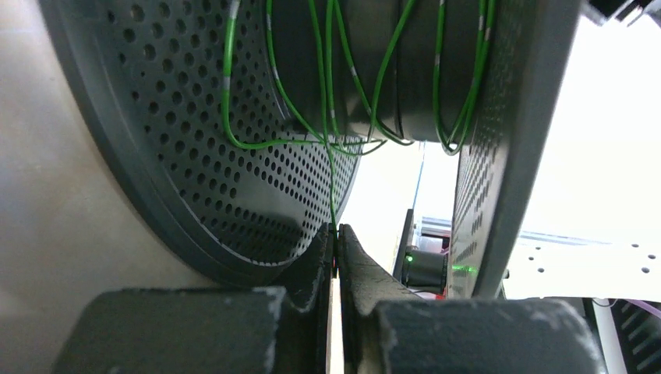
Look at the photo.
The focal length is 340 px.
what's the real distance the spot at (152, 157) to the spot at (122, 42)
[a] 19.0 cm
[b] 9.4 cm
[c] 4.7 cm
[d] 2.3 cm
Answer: d
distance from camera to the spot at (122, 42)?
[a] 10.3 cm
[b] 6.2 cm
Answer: b
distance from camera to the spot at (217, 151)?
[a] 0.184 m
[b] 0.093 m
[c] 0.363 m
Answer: b
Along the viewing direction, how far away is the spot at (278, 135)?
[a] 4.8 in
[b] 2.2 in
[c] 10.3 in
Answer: a
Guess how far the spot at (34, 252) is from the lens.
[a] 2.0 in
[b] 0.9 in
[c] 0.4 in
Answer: a
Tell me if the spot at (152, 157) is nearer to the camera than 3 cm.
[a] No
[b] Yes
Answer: a
